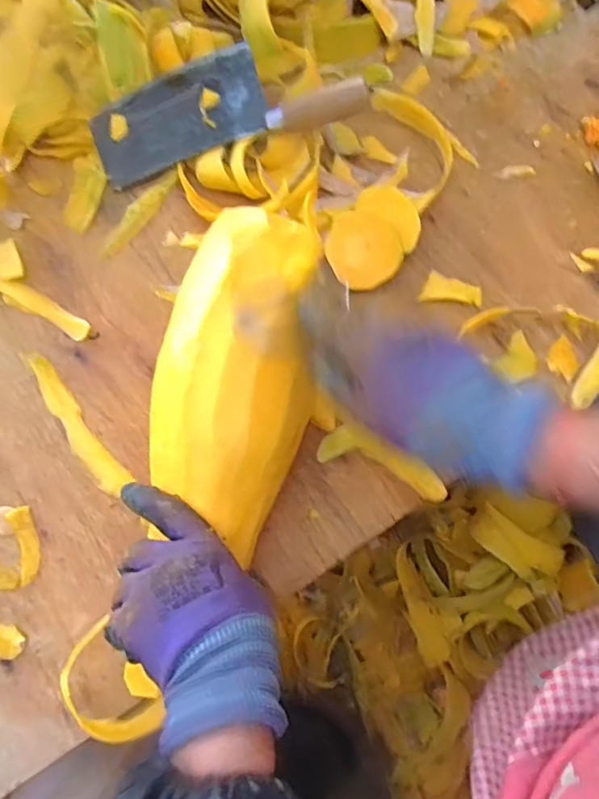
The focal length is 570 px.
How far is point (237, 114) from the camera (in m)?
0.548
